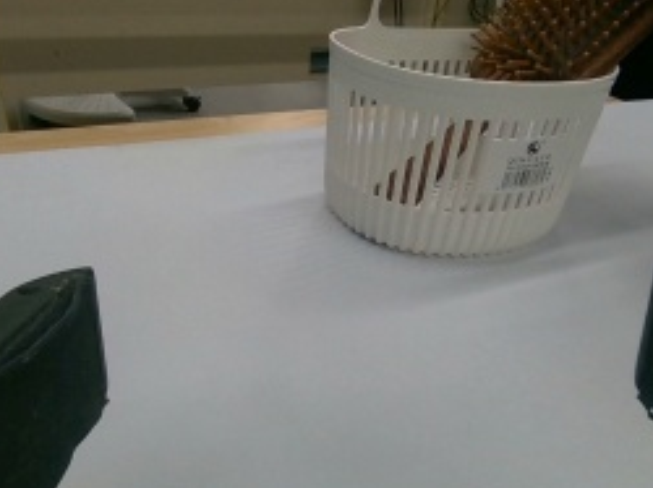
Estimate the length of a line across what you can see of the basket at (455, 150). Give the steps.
True size ~ 15.7 cm
Edges: (329, 46), (563, 203)
Size in the image = sqrt((563 - 329)**2 + (203 - 46)**2) = 282 px
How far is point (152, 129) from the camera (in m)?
0.484
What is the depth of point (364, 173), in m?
0.308
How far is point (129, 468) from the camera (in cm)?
19.2
